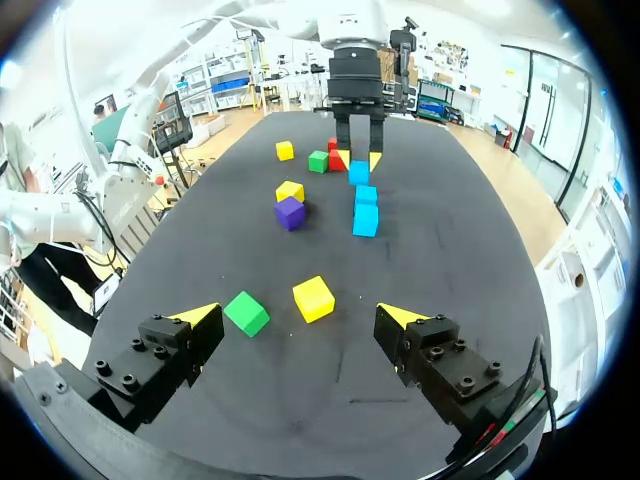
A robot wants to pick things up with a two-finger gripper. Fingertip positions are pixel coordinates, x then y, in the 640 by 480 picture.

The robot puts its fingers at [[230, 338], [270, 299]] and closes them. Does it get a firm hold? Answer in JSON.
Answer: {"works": true}

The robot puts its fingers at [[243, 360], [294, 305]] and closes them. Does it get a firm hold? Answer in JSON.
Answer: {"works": false, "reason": "slips"}

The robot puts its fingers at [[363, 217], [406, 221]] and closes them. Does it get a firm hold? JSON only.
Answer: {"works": false, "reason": "finger_hits_object"}

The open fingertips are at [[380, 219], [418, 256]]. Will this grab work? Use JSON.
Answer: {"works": false, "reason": "finger_hits_object"}

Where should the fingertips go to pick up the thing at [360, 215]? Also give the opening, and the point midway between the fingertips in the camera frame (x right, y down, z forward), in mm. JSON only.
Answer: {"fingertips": [[346, 222], [382, 227]], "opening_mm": 51, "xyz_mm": [78, -11, 278]}

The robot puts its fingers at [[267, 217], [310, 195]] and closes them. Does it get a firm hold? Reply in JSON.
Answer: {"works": true}

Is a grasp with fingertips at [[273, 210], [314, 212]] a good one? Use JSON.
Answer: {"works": true}

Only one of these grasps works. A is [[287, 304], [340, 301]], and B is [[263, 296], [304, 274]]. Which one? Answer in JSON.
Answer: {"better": "A", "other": "misses"}

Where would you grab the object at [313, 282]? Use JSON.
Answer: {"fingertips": [[291, 314], [335, 293]]}

